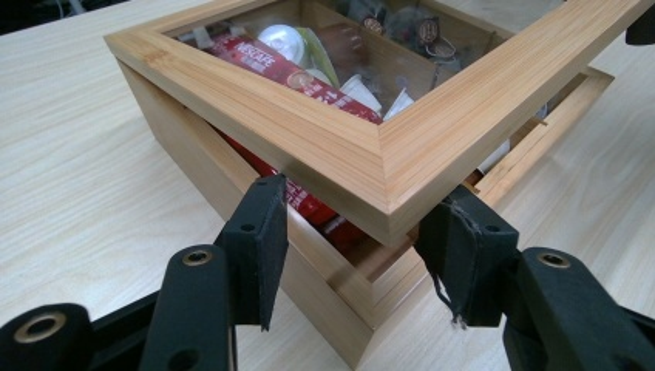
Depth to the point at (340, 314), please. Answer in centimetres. Roughly 13.2 centimetres.
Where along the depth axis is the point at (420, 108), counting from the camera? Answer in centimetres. Roughly 9.3 centimetres.
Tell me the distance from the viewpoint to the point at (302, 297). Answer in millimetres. Roughly 169 millimetres.
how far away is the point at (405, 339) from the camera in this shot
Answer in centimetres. Roughly 18.2 centimetres.
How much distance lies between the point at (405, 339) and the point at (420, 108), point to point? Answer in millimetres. Roughly 138 millimetres.
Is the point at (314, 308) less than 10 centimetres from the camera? No.
